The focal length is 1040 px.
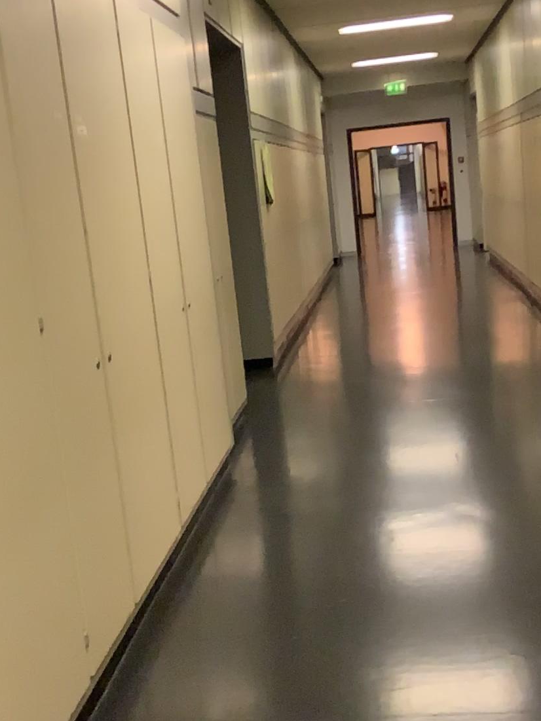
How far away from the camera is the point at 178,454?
167 inches

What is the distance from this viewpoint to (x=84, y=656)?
289 cm

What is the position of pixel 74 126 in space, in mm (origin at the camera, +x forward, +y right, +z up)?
(3141, -588, 706)

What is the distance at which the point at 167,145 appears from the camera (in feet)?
14.7

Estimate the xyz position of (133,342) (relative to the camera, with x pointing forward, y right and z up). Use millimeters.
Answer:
(3558, -466, 63)

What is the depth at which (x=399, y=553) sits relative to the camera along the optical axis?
390 centimetres

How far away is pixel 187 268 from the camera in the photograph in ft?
15.3

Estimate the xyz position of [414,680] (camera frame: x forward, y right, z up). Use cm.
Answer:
(293, 41, -91)

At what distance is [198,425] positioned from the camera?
15.5ft

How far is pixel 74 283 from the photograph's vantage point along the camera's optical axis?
2984 mm

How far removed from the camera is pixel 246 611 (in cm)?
353

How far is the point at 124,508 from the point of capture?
11.0 ft
